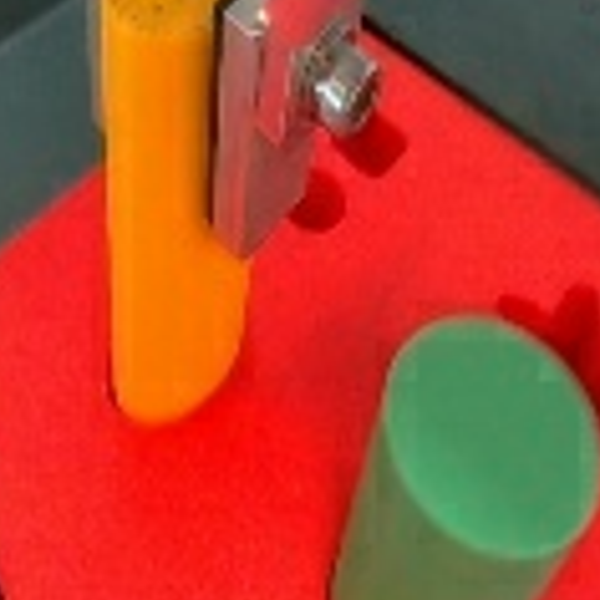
(1) Quick one: depth of the point at (307, 450)?
a. 0.017 m b. 0.082 m c. 0.038 m d. 0.180 m
Solution: d. 0.180 m
(2) Is the camera closer to the point at (409, 531) than to the point at (160, 399)?
a. No b. Yes
Solution: b. Yes
(3) the camera and the point at (63, 175) more than 0.21 m apart?
a. Yes b. No
Solution: a. Yes
(4) How far are the point at (63, 175) and the point at (439, 541) from each other?
a. 0.198 m b. 0.120 m c. 0.044 m d. 0.073 m
Solution: a. 0.198 m
(5) How much more distant from the viewpoint is the point at (27, 53) than the point at (439, 541)?
a. 0.187 m b. 0.052 m c. 0.099 m
Solution: a. 0.187 m
